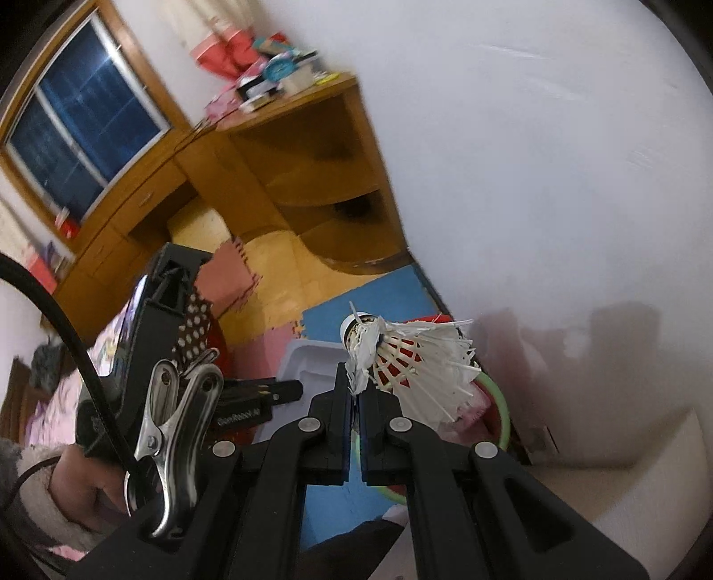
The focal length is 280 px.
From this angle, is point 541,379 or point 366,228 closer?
point 541,379

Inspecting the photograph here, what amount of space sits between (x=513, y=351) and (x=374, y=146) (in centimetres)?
67.7

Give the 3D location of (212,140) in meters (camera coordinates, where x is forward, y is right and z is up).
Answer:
(1.107, -0.741, 0.829)

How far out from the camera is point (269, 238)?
5.768 feet

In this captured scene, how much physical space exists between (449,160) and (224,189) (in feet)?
4.663

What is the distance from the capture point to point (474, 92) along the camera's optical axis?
9.59 inches

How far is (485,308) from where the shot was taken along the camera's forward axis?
593mm

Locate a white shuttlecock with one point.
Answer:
(415, 357)

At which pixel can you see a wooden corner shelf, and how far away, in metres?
(312, 178), 1.037 metres

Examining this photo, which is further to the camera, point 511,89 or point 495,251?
point 495,251

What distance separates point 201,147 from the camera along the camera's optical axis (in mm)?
1125

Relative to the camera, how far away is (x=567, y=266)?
25.4 cm

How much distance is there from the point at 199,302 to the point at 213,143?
825 millimetres

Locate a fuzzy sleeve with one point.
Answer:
(37,491)

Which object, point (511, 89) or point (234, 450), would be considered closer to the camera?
point (234, 450)

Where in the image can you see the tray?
[303, 362]

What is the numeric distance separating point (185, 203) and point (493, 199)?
221.6 centimetres

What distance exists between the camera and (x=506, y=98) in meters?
0.203

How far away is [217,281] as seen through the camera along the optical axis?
170.9cm

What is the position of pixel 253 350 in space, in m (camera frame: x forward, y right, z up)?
(1.279, -0.502, -0.241)

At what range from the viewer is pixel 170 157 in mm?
1132
